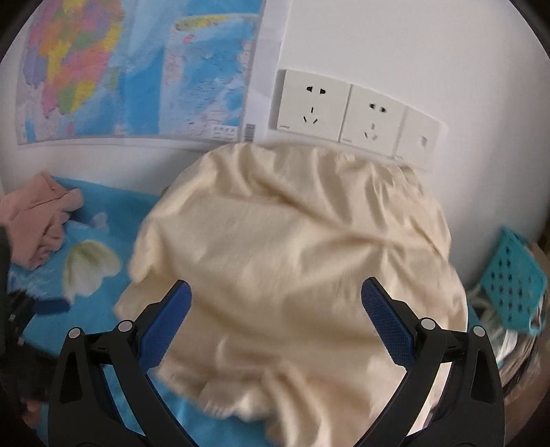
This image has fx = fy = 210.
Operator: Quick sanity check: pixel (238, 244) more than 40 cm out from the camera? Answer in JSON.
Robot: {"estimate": false}
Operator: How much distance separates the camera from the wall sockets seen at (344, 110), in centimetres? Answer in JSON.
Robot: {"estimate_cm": 24.0}
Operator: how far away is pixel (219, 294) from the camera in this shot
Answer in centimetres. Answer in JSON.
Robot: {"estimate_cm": 20.8}
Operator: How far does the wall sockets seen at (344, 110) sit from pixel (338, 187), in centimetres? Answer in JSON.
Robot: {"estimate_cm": 11.7}
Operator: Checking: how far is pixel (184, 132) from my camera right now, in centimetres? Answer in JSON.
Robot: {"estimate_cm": 27.4}
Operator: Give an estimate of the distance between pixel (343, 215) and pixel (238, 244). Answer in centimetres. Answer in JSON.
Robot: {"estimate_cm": 10.8}
